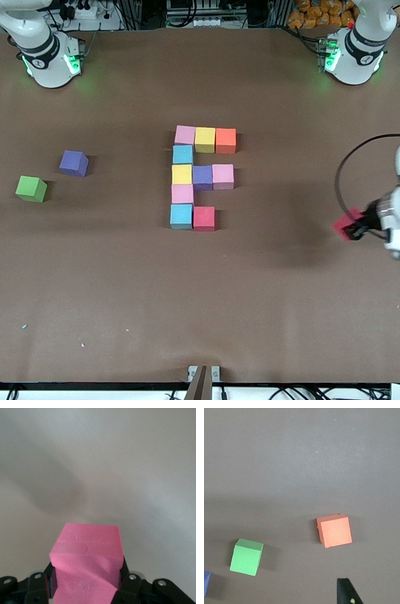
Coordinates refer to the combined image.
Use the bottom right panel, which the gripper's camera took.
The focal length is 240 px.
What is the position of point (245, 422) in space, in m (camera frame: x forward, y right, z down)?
(0.542, -0.132, -0.196)

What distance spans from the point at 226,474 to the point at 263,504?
0.11 meters

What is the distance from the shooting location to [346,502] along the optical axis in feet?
1.93

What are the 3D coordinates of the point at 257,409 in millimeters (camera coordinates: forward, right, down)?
(540, -104, -226)

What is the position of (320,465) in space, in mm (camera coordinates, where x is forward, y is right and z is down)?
(570, 44, -97)

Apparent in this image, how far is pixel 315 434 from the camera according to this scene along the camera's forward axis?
56.0 centimetres

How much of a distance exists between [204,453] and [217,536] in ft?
0.66

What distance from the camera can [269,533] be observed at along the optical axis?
58.1cm

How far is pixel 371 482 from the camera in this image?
58.6 centimetres

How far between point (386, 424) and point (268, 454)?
287 mm

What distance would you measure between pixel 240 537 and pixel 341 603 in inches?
18.33

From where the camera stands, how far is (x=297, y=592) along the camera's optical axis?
23.90 inches

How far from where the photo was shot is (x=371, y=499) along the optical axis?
59.2 centimetres

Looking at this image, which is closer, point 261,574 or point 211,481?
point 211,481

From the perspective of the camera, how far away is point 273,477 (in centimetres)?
56.5

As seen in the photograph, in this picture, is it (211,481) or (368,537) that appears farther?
(368,537)

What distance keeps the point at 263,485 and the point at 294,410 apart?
19.2 centimetres

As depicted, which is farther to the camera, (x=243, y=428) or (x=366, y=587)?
(x=366, y=587)

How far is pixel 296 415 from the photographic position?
0.55m

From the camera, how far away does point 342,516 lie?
54.5cm

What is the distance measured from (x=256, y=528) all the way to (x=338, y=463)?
250 mm
